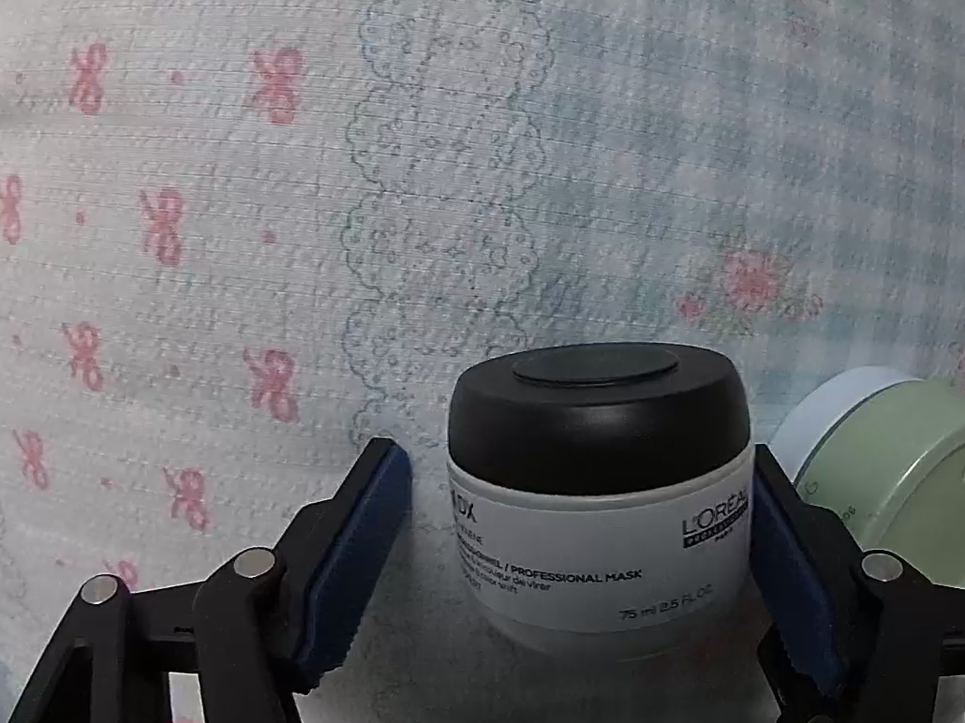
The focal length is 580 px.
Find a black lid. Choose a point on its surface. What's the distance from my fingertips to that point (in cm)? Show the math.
Where the fingertips would meet: pixel (568, 455), depth ≈ 13.1 cm
Black lid: pixel (588, 417), depth ≈ 8.0 cm
Forward = object depth − fingertip depth = 8.0 − 13.1 = -5.1 cm
Right of the fingertips ≈ 0.3 cm
Down from the fingertips ≈ -1.9 cm
Total distance = √(forward² + right² + down²) = √((-5.1)² + 0.3² + (-1.9)²) = 5.5 cm
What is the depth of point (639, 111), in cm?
11.6
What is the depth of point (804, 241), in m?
0.129
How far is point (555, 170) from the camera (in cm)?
11.4
